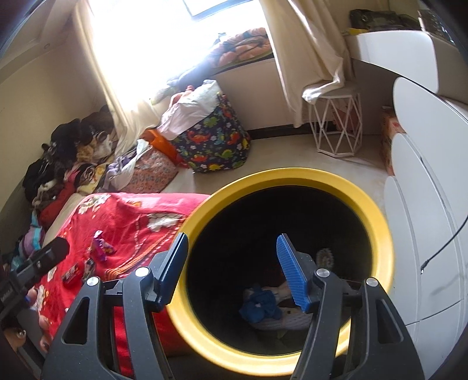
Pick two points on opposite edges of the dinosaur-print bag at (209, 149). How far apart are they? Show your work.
Physical size ≈ 49.9 cm
Edges: (191, 168), (238, 120)
Apparent size = √((238 − 191)² + (168 − 120)²) = 67 px
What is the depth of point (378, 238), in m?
0.135
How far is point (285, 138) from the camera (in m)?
1.320
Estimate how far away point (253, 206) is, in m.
0.287
